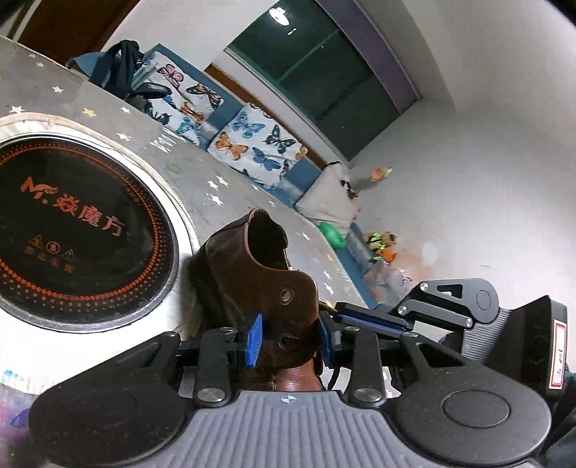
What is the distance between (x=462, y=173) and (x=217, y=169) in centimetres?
232.5

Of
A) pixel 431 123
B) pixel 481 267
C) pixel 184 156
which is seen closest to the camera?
pixel 184 156

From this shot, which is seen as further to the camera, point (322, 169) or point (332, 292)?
point (322, 169)

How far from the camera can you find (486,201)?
172.7 centimetres

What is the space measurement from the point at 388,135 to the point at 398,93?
586 millimetres

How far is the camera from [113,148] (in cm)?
27.2

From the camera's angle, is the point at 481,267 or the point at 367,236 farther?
the point at 367,236

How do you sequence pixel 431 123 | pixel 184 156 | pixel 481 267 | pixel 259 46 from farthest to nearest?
1. pixel 431 123
2. pixel 259 46
3. pixel 481 267
4. pixel 184 156

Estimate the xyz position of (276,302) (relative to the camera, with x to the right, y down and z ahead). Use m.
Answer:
(-0.008, 0.030, 0.164)

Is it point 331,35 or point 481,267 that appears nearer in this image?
point 481,267

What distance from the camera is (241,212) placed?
441mm

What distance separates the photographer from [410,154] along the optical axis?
2.460 m

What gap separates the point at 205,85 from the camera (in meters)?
1.418

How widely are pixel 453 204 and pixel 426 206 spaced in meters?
0.265

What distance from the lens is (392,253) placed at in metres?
2.219

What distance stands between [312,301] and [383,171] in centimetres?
255.0

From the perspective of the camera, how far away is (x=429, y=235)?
2.023 meters

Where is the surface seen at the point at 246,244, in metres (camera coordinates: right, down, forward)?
(-0.032, -0.007, 0.199)

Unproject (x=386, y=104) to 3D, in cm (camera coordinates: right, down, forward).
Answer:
(117.2, -178.1, 268.6)

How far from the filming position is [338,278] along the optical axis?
59.8 centimetres

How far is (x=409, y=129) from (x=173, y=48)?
2536mm

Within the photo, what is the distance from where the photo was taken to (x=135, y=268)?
0.199m

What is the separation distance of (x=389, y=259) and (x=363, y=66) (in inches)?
82.09
